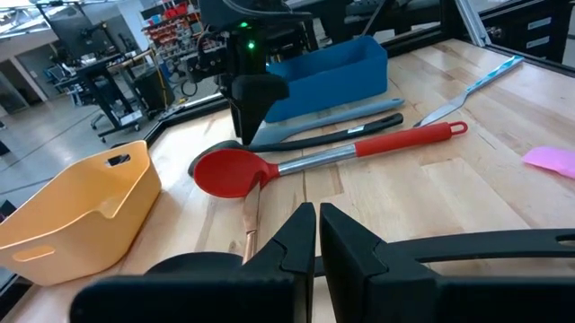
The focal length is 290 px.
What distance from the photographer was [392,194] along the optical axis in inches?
11.75

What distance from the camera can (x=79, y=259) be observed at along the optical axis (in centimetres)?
31.6

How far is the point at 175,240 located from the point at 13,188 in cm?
433.5

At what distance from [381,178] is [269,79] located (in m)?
0.176

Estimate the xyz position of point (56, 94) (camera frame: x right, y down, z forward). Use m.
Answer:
(-4.322, -1.281, 5.314)

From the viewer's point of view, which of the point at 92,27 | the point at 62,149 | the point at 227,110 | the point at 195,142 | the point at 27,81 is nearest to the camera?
the point at 195,142

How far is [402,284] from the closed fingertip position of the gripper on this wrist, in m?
0.065

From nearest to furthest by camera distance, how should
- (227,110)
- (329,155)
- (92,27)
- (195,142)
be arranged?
(329,155) < (195,142) < (227,110) < (92,27)

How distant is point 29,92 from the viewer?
201.55 inches

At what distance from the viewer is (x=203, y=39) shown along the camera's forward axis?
1.195ft

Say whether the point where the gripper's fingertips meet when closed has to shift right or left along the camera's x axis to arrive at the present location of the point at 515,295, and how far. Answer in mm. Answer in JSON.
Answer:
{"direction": "right", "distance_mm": 17}

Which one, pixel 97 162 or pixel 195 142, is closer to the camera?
pixel 97 162

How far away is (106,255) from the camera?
331 millimetres

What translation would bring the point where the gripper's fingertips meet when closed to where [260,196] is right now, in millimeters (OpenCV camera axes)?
(-48, 22, 262)

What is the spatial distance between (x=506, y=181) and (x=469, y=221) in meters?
0.062

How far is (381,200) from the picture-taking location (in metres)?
0.296

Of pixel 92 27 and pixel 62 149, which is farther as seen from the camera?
pixel 62 149

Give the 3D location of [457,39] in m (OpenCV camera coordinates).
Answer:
(0.370, -0.274, 0.636)

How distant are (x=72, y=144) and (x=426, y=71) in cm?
505.1

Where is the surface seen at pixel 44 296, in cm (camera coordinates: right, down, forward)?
(-28.8, 15.6, 33.8)

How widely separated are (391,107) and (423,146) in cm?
12.0

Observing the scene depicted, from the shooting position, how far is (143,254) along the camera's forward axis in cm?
34.6

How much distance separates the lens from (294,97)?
52.5cm

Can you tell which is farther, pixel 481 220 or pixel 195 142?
pixel 195 142

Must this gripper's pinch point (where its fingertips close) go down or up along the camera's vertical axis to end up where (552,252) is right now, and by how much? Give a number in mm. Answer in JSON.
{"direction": "down", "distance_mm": 39}

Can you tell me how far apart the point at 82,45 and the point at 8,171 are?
2.174m

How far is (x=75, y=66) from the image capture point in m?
3.472
